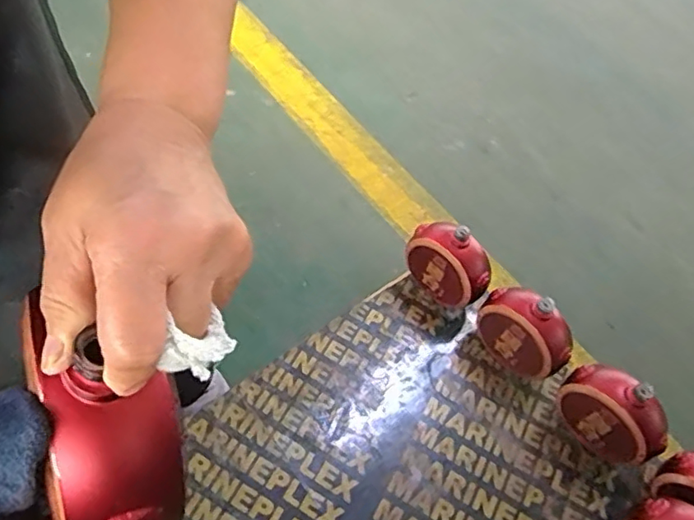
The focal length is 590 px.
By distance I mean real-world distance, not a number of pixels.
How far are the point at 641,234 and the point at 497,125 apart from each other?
0.408 m

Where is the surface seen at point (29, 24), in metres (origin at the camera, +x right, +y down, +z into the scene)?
(-0.237, -0.176, 0.424)

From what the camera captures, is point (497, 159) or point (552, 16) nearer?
point (497, 159)

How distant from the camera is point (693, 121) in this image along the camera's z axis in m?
1.632

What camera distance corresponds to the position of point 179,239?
210 mm

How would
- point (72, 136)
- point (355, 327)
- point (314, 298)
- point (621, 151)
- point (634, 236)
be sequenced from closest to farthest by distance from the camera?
point (72, 136) < point (355, 327) < point (314, 298) < point (634, 236) < point (621, 151)

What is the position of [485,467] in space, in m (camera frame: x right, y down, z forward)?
(0.198, 0.299, 0.865)

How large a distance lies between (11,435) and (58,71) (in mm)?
351

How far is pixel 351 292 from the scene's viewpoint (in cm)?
117.4

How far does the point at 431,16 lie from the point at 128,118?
61.80 inches

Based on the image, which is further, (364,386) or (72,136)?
(364,386)

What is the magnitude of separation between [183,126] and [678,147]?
1.618 metres

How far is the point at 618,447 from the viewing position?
2.721 feet

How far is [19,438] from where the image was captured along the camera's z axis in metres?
0.219

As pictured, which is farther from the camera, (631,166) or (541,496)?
(631,166)

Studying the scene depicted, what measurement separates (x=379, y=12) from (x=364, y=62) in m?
0.205

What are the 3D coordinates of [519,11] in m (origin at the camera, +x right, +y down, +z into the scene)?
(0.512, -0.742, 1.799)

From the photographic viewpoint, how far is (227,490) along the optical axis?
2.585 feet

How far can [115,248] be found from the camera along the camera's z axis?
0.203 metres

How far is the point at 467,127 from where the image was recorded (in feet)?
4.709

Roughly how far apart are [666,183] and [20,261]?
1.452 metres

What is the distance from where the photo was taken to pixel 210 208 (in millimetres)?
229

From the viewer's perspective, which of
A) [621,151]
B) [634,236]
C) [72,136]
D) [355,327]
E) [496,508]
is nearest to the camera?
[72,136]
